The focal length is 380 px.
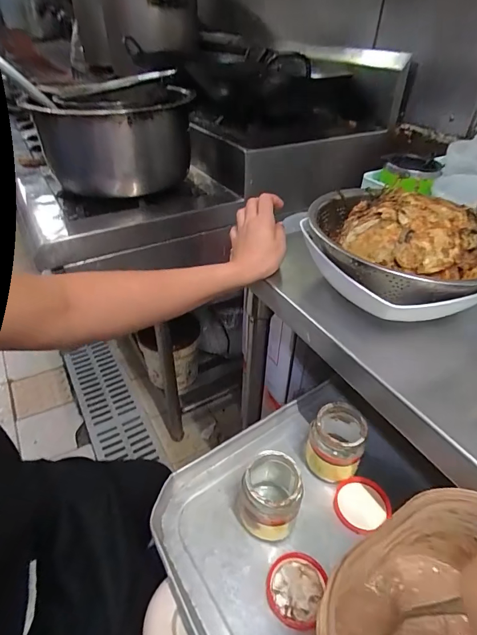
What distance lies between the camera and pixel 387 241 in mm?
410

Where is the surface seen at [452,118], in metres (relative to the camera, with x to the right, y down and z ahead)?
(0.476, -0.443, 0.842)

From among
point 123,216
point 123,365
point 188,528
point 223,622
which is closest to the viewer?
point 223,622

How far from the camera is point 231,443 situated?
0.517 meters

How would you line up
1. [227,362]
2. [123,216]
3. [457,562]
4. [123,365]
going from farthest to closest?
[123,365]
[227,362]
[123,216]
[457,562]

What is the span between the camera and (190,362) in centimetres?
122.2

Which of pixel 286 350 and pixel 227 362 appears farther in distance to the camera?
pixel 227 362

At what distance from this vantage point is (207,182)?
0.903 metres

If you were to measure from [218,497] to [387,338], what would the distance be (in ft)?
0.929

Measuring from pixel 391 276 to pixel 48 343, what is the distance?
35.5 cm

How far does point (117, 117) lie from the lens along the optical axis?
2.253 ft

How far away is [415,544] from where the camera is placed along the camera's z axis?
31.9cm

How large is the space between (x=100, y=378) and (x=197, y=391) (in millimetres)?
402

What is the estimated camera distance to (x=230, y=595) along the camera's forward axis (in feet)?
1.292

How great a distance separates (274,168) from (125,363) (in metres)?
0.992

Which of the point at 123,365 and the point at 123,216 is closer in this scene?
the point at 123,216

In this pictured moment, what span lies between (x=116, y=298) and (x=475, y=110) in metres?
0.831

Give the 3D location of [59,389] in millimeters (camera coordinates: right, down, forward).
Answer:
(-664, 266, 1406)

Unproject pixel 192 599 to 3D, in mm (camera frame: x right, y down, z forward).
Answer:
(-47, 289, 388)

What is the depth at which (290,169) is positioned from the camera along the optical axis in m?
0.834

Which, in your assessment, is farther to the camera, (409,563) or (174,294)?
(174,294)

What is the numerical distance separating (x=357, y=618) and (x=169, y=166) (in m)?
0.805

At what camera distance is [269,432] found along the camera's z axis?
53.1cm
